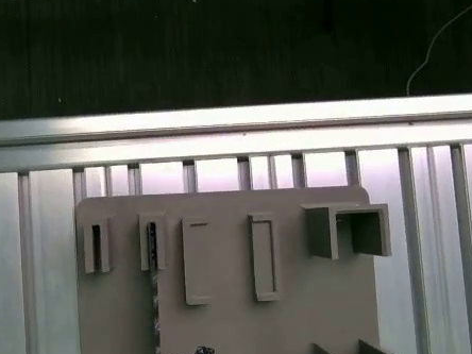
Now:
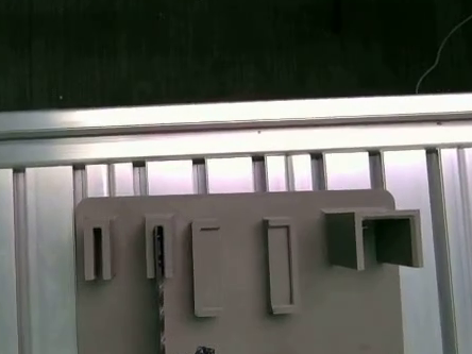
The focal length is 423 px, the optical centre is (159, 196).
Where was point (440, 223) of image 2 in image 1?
[412, 216]
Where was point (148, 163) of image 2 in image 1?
[141, 165]
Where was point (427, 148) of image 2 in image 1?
[399, 147]
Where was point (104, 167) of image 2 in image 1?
[101, 169]
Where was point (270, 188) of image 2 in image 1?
[254, 186]
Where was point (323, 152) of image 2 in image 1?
[303, 152]
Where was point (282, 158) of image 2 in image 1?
[265, 159]
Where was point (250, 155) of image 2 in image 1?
[235, 156]
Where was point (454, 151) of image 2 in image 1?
[424, 149]
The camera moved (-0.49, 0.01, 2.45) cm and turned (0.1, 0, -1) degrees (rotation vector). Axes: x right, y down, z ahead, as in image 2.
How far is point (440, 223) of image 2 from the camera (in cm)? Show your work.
In image 1: (412, 216)
Lens distortion: too large to triangulate
Depth ≈ 28.1 cm
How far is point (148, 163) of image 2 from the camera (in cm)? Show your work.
In image 1: (141, 165)
Lens distortion: small
Corrected for the turn = (141, 165) rotated by (-0.1, 0, 1) degrees = (142, 165)
Shift in x = 142 − 148 = -6 px, too small to triangulate
Depth ≈ 27.9 cm
